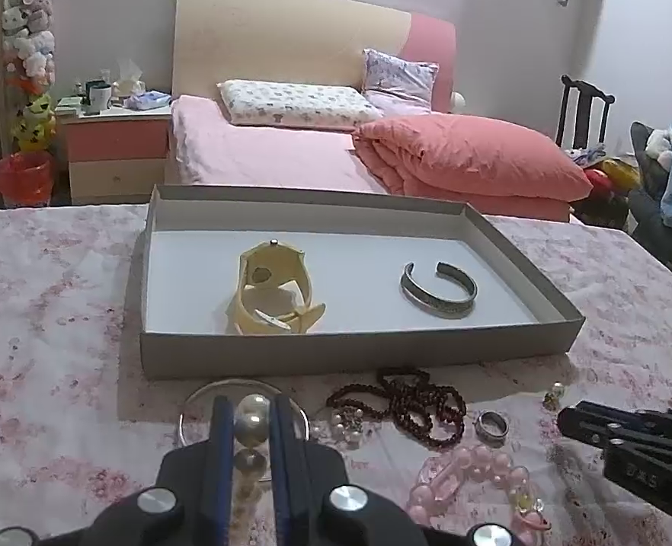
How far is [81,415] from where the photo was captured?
214mm

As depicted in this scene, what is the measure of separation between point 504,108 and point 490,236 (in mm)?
2674

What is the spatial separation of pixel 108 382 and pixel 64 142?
197.9 cm

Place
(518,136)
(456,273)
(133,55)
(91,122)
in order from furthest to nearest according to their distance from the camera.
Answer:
1. (133,55)
2. (91,122)
3. (518,136)
4. (456,273)

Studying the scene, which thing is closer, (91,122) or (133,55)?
(91,122)

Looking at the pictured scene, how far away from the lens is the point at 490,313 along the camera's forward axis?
0.384m

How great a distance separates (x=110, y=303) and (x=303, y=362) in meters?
0.144

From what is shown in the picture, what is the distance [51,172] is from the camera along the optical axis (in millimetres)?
1682

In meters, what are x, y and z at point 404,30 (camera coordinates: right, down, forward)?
(0.407, -1.264, 2.220)

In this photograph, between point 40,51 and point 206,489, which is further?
point 40,51

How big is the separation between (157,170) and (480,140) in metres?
1.307

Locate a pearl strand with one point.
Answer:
(249, 442)

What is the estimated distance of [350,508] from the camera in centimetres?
7.2

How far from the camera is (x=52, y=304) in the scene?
28.2 cm

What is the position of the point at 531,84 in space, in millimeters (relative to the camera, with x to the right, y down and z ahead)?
(1333, -1233, 2735)

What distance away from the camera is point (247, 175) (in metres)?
1.354

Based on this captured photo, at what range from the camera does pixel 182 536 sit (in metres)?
0.065

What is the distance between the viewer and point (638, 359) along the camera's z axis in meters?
0.376
